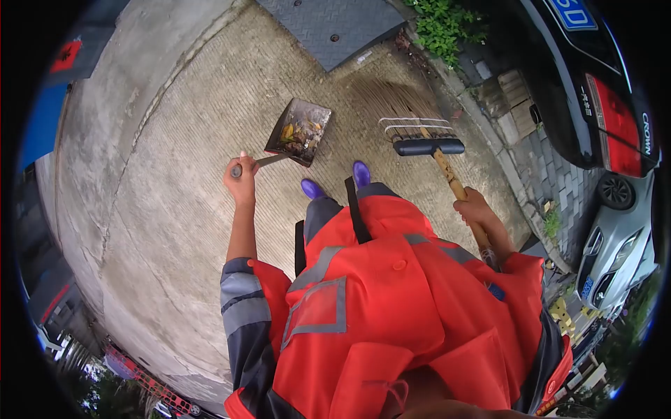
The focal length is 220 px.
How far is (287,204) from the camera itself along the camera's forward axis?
1.29 meters

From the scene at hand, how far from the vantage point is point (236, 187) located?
40.1 centimetres

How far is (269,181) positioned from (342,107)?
614mm

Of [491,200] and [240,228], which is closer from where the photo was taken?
[240,228]

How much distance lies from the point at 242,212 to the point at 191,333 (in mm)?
2524

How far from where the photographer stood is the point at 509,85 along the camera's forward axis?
93.3cm

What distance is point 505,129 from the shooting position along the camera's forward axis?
1.08 metres

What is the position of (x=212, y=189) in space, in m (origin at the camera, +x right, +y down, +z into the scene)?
(-0.852, -0.177, 1.227)

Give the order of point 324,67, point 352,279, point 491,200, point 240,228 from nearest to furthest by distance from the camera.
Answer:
point 352,279 → point 240,228 → point 324,67 → point 491,200

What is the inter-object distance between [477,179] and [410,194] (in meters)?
0.53

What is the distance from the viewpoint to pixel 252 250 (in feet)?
1.28

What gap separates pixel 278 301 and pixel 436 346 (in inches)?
9.52

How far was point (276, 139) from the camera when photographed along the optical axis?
108.8 cm

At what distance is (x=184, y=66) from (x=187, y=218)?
3.705 feet

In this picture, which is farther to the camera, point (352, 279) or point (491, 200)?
point (491, 200)

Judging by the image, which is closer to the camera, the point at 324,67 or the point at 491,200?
the point at 324,67

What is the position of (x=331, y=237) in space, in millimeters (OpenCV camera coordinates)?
(-23, 50, 509)

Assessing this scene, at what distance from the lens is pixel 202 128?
1.08 meters

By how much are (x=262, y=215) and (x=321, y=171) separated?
19.05 inches

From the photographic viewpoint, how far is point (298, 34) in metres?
0.85

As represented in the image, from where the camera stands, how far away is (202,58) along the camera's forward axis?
868 mm

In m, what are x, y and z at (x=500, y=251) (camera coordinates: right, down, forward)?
(0.316, 0.070, 0.338)

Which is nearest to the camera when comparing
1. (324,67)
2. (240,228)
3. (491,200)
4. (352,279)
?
(352,279)
